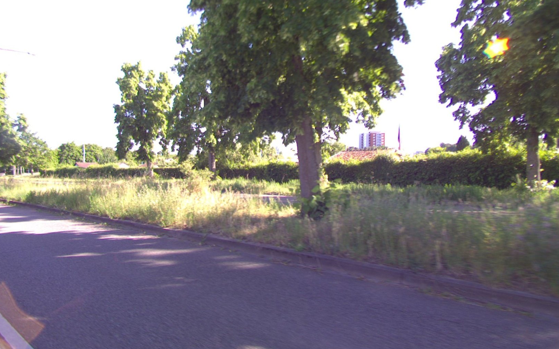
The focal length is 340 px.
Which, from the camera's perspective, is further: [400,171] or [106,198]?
[400,171]

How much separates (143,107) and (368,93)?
116 ft

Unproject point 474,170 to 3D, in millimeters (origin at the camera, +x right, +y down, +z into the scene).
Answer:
(11770, -271, 21707)

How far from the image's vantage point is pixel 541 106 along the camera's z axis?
15.1 m

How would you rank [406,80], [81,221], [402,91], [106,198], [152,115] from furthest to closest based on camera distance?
[152,115] → [106,198] → [81,221] → [402,91] → [406,80]

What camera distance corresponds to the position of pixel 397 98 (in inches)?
324

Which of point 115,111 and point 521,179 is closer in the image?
point 521,179

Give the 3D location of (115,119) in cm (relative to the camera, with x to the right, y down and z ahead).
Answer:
(-1914, -619, 3867)

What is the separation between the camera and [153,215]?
9.11 meters

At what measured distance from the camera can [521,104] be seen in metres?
18.6

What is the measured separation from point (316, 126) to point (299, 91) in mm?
1122

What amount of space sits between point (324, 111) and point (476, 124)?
18027 mm

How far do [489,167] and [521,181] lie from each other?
314 cm

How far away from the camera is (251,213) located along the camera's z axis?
886 cm

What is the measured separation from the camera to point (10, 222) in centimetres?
1021

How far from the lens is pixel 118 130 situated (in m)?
38.8

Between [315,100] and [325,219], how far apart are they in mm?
2569

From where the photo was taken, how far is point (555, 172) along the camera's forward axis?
1965cm

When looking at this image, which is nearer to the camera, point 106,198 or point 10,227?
point 10,227

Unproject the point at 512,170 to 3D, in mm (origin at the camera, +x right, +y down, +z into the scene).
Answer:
(13315, -245, 20715)

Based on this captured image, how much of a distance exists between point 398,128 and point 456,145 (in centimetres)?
769

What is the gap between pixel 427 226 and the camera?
19.0ft

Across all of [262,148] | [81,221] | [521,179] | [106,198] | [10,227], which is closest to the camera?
[10,227]
